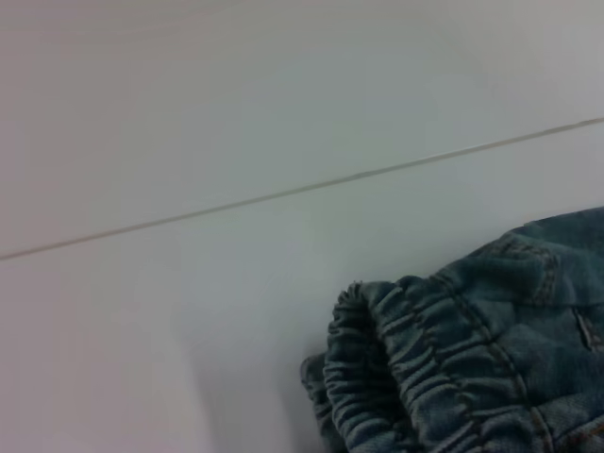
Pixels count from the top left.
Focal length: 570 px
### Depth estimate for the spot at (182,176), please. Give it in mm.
357mm

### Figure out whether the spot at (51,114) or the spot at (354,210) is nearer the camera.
the spot at (354,210)

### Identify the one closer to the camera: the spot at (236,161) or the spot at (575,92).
the spot at (236,161)

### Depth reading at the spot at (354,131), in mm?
393mm

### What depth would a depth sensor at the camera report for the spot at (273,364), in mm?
276mm

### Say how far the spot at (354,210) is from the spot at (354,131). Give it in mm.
77mm

